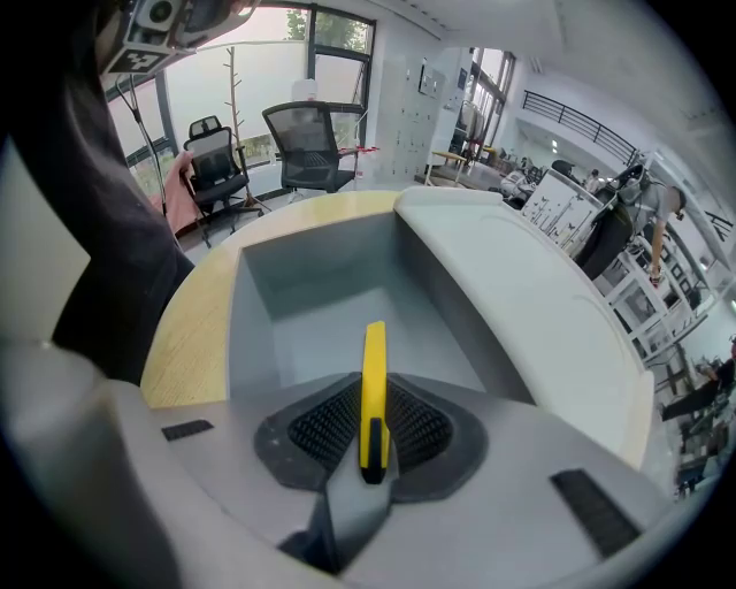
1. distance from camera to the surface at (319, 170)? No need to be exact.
107 centimetres
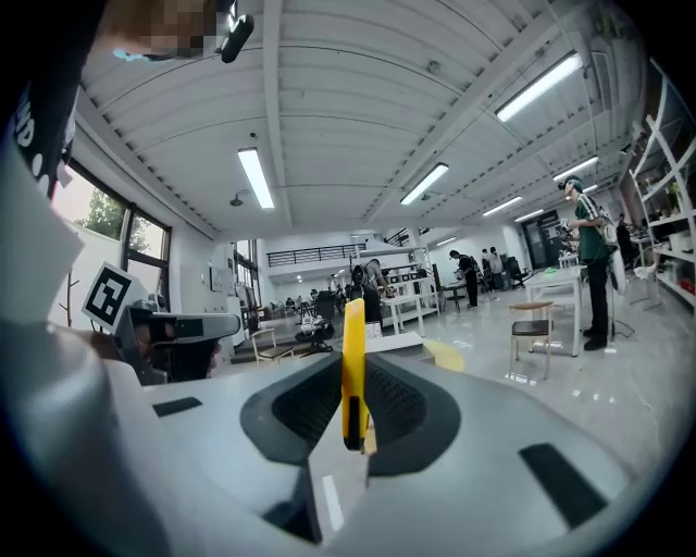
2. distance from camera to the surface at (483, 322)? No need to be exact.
251 centimetres
